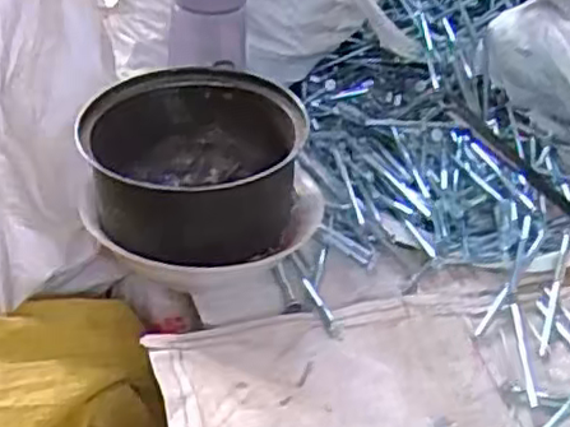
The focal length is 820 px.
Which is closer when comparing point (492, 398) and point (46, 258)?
point (492, 398)

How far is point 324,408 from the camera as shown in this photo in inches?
21.71

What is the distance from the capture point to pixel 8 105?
69.0 cm

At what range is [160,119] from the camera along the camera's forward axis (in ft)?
2.38

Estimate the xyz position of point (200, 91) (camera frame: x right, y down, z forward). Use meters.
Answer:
(-0.072, -0.105, 0.696)

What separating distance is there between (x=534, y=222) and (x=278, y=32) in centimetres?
32.2

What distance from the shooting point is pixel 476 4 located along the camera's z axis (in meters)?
1.14

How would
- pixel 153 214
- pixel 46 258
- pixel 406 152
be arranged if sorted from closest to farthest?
pixel 153 214 → pixel 46 258 → pixel 406 152

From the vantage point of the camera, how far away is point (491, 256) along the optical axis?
2.418 feet

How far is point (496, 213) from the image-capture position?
0.79m

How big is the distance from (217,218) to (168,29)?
335mm

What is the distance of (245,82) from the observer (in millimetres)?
683

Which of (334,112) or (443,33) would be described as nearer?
(334,112)

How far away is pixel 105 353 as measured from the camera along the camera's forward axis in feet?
2.15

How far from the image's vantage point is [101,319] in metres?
0.69

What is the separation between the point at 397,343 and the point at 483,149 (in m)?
0.34

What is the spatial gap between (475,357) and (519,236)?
16.4 centimetres

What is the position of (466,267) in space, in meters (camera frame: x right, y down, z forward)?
(0.156, 0.045, 0.729)

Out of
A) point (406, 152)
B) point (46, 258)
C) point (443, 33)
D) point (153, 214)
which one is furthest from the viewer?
point (443, 33)

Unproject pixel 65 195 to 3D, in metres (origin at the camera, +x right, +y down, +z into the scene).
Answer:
(-0.199, -0.016, 0.740)

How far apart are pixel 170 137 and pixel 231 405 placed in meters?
0.28

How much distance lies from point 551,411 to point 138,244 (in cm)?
31.0

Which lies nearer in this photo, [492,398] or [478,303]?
[492,398]
